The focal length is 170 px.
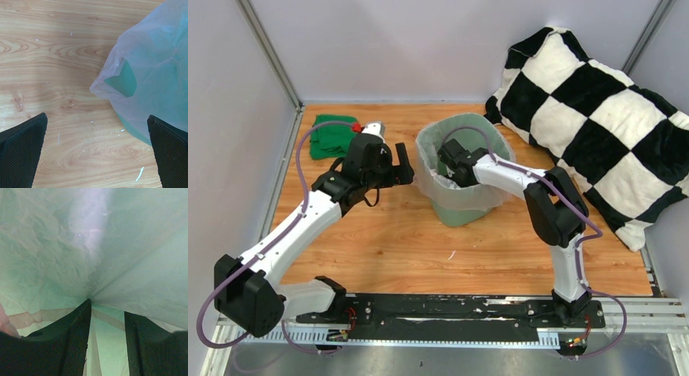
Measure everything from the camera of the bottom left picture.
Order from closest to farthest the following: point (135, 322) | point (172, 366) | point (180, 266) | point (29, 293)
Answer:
point (172, 366) → point (135, 322) → point (180, 266) → point (29, 293)

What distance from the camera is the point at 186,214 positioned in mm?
96

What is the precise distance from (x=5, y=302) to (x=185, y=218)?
0.155 m

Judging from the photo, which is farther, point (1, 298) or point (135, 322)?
point (1, 298)

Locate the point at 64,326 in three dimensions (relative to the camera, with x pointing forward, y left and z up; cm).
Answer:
(8.9, 1.5, -2.3)

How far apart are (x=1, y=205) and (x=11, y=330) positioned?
106 millimetres

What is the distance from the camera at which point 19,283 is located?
0.470 feet

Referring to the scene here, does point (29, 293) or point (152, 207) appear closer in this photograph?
point (152, 207)

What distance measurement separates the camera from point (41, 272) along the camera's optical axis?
0.439 ft

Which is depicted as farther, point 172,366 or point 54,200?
point 54,200

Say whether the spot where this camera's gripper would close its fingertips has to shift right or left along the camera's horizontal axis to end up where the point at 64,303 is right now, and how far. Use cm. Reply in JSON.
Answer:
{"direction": "left", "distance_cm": 3.6}

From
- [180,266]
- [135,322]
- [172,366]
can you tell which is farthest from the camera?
[180,266]

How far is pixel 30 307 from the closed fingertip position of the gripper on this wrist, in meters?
0.066

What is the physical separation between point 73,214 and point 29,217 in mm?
30

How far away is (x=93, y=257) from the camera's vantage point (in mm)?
119

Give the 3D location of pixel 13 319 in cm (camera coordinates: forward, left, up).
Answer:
(16.0, 7.1, -3.4)

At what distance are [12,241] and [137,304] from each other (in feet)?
0.334

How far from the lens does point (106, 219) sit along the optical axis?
105mm

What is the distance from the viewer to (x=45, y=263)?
0.128m

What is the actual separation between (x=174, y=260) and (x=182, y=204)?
0.116ft

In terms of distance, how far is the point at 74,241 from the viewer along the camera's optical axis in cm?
11.6

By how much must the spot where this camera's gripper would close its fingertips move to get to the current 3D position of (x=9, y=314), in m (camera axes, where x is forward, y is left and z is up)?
(0.011, 0.087, -0.011)

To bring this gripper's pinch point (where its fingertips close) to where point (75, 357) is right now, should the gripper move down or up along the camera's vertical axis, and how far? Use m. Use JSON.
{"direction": "down", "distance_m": 0.021}

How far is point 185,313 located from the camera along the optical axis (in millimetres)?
123

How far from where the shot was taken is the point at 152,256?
112 millimetres

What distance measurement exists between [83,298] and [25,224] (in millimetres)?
69

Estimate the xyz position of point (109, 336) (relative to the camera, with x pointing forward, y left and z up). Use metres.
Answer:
(0.154, -0.014, -0.050)
